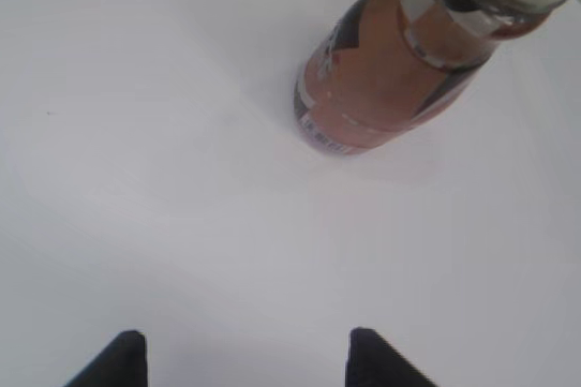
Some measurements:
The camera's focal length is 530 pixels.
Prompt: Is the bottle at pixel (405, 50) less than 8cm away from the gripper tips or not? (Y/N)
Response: N

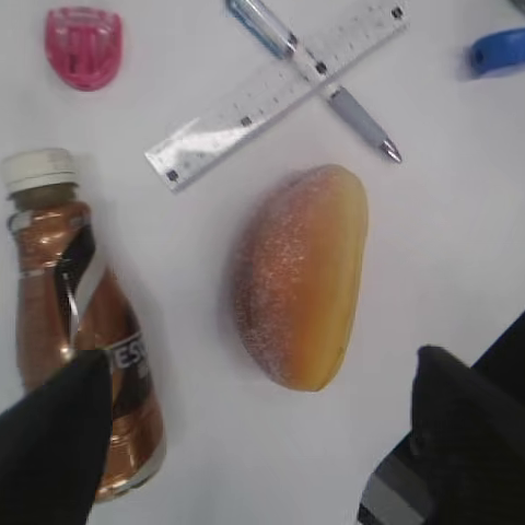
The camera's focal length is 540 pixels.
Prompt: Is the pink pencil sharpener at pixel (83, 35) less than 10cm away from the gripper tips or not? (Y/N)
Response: N

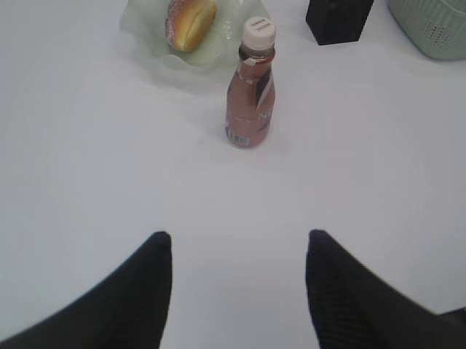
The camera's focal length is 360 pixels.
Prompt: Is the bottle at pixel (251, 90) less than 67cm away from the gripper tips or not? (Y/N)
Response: Y

